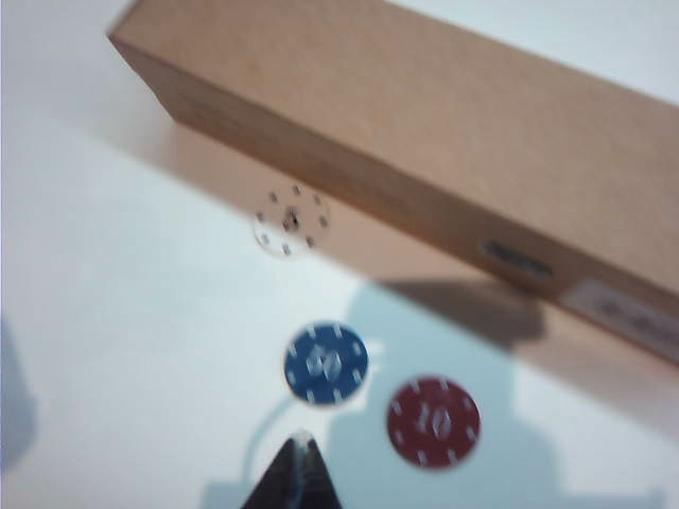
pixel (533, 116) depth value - 16.9 cm.
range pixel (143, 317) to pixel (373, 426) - 12.4 cm.
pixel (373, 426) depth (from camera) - 21.2 cm.
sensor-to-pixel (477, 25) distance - 25.9 cm.
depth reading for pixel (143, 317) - 24.0 cm.
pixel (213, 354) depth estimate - 23.0 cm.
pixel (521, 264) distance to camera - 19.0 cm.
